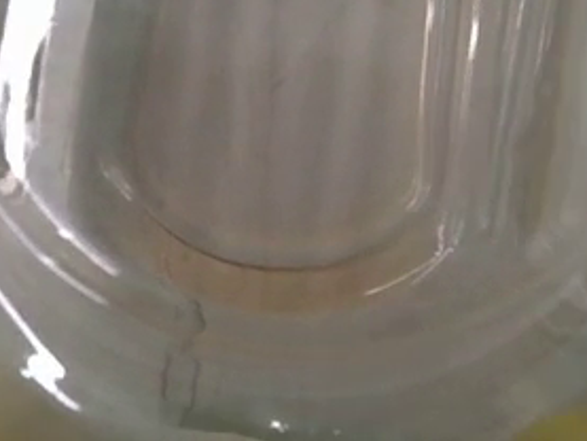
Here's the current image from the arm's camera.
pixel <164, 166> distance to camera - 10.3cm.
depth at pixel <234, 380> - 9.2cm.
pixel <191, 75> distance to camera - 10.2cm.
